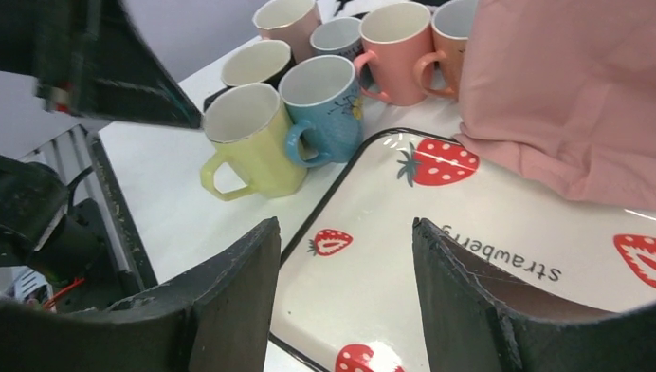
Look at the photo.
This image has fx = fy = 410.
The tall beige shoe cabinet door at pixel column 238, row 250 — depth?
The camera can't see the tall beige shoe cabinet door from here.
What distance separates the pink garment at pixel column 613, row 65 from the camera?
33.9 cm
